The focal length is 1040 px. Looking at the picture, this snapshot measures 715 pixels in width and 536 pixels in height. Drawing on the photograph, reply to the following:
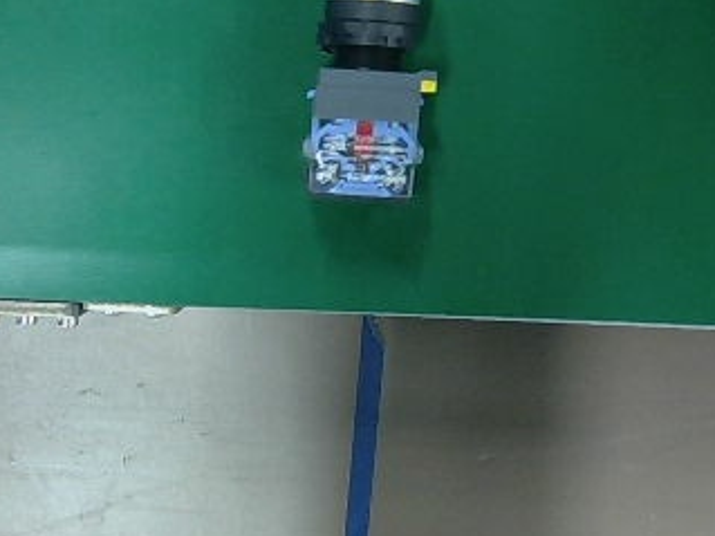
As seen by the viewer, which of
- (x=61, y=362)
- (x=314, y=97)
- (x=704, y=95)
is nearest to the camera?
(x=314, y=97)

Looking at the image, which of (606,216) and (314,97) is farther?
(606,216)

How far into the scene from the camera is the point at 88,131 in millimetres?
352

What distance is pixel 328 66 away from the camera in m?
0.355

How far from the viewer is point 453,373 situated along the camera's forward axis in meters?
0.439

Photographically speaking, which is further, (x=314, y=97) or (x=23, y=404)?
(x=23, y=404)

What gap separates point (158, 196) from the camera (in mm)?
355

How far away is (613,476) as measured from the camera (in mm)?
446

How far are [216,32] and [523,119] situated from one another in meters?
0.107

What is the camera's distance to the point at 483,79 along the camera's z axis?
359 mm

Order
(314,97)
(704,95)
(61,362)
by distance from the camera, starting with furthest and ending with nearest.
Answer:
(61,362), (704,95), (314,97)

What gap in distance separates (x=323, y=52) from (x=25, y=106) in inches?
4.01

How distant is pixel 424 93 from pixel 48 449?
0.715 feet

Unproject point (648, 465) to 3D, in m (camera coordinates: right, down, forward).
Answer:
(0.123, 0.084, 0.447)

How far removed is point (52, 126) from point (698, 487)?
301 millimetres

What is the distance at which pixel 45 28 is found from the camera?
0.349 m

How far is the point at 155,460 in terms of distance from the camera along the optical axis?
43.5 centimetres

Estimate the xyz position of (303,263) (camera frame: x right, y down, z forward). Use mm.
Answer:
(-19, -1, 360)

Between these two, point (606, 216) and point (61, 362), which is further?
point (61, 362)

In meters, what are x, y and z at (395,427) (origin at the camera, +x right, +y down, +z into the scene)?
(0.016, 0.067, 0.439)

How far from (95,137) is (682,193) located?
19.9 centimetres

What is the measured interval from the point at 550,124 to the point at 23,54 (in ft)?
0.583

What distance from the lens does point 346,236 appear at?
0.360 metres
